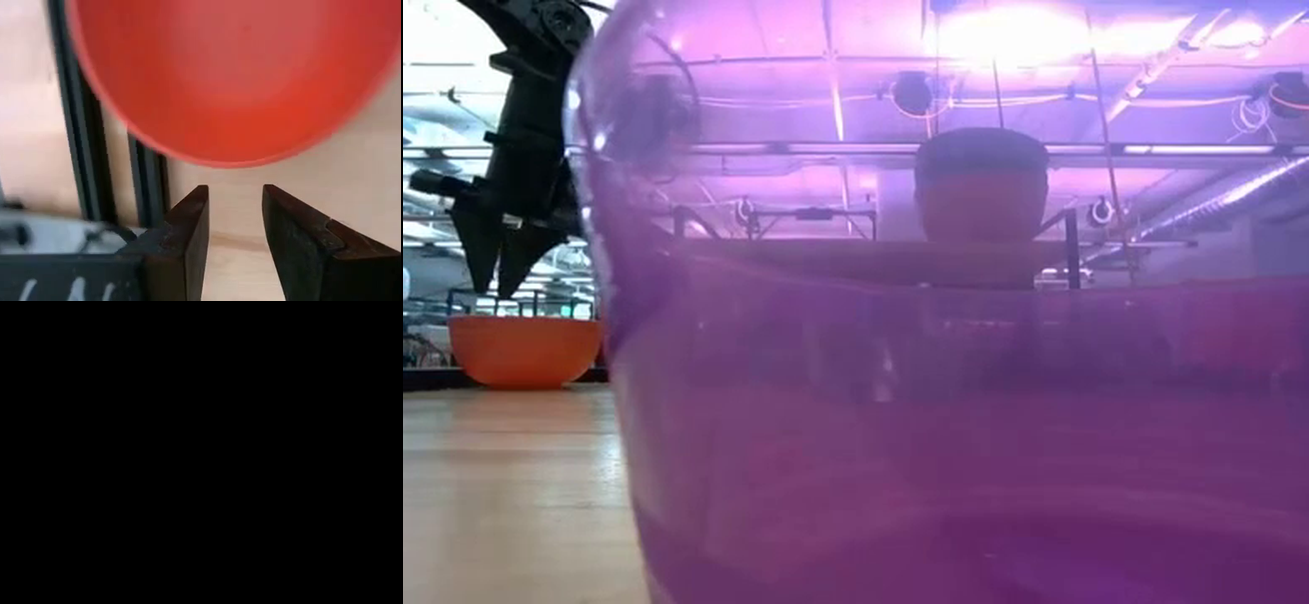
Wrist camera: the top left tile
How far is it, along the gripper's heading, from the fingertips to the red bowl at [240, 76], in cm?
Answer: About 9.1 centimeters, forward only.
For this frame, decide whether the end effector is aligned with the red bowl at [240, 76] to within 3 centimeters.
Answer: nope
